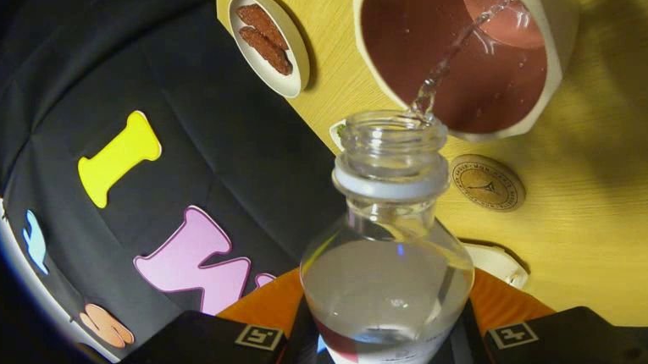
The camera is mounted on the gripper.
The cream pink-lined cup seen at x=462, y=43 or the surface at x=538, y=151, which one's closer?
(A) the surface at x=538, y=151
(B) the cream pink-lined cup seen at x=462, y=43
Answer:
B
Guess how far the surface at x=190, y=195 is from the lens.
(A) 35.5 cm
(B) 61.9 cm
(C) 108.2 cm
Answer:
B
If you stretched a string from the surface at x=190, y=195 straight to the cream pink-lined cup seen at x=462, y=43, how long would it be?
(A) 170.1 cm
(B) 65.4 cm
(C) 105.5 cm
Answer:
B
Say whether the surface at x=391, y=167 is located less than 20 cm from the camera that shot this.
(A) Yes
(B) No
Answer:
A
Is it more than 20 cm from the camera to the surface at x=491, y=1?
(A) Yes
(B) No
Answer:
B
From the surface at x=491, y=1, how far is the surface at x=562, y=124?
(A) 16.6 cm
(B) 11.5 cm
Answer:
B
